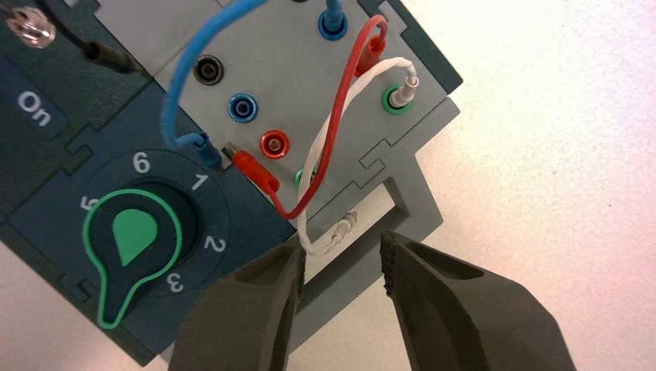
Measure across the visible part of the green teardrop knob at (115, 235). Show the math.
True span ≈ 4.1 cm
Edge pixels: (89, 210), (159, 277)
Span in pixels = √((159 - 89)² + (277 - 210)²) = 97 px
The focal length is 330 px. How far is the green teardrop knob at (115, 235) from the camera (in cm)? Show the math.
Depth = focal length · true span / span in pixels = 330 · 4.1 / 97 = 13.9 cm
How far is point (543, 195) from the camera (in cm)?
25.8
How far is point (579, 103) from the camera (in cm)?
24.9
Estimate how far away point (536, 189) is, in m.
0.257
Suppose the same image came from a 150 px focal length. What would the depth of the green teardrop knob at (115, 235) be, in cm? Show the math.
Depth = focal length · true span / span in pixels = 150 · 4.1 / 97 = 6.3 cm
